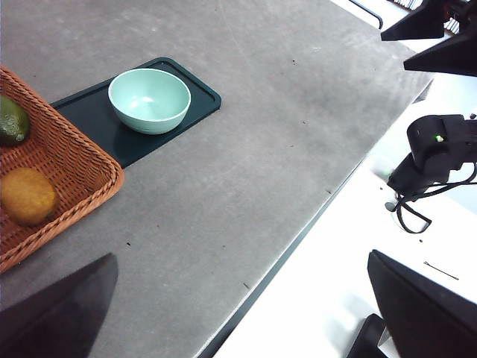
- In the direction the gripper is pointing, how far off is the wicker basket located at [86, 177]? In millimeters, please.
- 313 mm.
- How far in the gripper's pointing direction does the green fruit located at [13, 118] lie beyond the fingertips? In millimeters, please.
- 333 mm.
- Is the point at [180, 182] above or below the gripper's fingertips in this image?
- Above.
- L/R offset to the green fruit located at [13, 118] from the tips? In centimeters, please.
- Left: 29.8 cm.
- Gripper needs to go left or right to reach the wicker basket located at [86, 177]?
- Left.
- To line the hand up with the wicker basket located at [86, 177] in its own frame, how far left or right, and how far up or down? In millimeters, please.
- Left: 207 mm / down: 82 mm.
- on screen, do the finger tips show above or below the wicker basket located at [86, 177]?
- Below.
